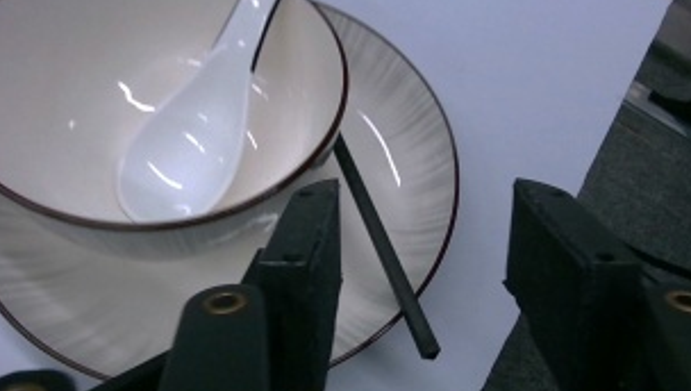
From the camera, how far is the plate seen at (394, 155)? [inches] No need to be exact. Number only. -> 9
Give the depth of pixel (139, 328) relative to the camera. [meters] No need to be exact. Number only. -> 0.18
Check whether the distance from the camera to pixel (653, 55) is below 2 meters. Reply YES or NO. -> YES
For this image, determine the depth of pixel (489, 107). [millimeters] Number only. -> 255
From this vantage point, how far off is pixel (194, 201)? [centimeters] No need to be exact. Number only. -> 18
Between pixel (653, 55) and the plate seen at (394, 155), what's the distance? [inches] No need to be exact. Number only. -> 51
